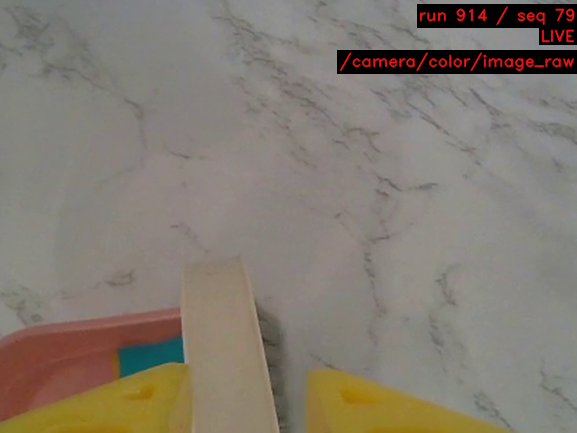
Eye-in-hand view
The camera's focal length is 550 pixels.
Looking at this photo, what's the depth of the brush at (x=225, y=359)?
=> 15.4 cm
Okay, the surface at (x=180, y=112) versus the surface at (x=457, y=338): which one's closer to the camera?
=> The surface at (x=457, y=338)
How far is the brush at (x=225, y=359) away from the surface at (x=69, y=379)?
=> 13.0 cm
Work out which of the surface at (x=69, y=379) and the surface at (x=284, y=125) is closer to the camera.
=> The surface at (x=69, y=379)
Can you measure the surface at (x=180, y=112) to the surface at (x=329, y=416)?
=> 24.7 cm
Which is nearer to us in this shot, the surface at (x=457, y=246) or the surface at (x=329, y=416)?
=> The surface at (x=329, y=416)
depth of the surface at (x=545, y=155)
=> 27.9 cm
